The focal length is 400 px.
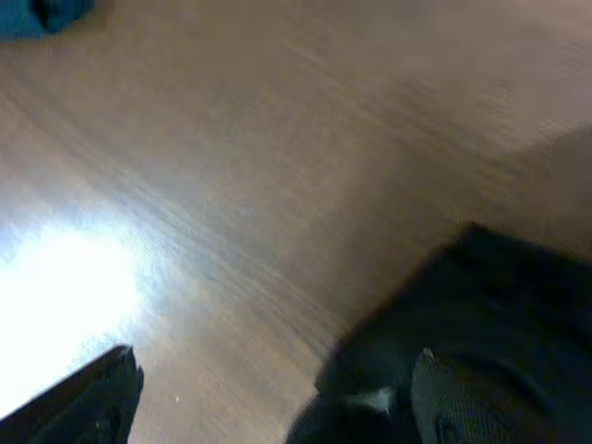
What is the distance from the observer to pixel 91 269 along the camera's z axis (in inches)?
14.29

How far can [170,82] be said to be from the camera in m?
0.341

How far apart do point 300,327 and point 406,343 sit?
3.17 inches

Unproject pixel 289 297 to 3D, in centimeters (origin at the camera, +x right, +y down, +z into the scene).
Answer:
(-0.6, 5.7, 30.3)

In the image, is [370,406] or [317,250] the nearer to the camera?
[370,406]

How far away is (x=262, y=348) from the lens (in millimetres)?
309

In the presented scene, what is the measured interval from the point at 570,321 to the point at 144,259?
30.6cm

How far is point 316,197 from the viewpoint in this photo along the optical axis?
29.8 cm

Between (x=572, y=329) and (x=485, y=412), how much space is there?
7.68 inches

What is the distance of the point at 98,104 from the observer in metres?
0.365

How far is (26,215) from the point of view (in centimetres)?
39.1

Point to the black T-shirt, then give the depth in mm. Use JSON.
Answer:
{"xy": [550, 322], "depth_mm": 226}

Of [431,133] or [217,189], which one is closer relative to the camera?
[431,133]

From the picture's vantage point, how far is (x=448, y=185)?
0.887 ft

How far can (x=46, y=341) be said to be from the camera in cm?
38.0

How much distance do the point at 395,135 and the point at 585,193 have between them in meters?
0.118

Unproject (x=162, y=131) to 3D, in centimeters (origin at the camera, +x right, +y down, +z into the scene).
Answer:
(-11.7, -7.9, 34.1)

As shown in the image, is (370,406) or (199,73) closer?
(370,406)
